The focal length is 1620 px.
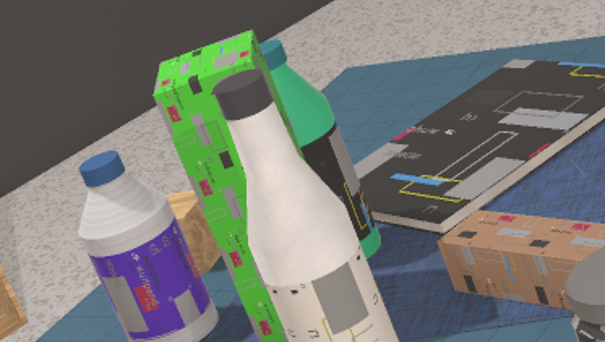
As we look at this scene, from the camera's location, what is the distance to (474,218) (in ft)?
3.575

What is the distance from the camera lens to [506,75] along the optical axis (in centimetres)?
139.8

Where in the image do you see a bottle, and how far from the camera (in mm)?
(143, 261), 1139 mm

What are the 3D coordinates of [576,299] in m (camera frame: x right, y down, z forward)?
(0.128, 0.060, 0.758)

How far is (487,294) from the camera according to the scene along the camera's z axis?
1.068 metres

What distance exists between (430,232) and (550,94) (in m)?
0.200

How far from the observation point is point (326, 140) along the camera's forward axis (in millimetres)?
1159

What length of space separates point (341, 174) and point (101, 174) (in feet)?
0.565

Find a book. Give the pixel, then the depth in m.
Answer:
[492, 140], 1.279 m

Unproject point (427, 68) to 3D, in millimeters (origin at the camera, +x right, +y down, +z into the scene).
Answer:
(118, -96, 1525)

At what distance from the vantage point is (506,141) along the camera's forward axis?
1265 millimetres

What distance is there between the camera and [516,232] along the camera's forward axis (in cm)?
104.7

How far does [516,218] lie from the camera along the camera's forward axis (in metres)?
1.066

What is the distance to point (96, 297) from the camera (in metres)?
1.314
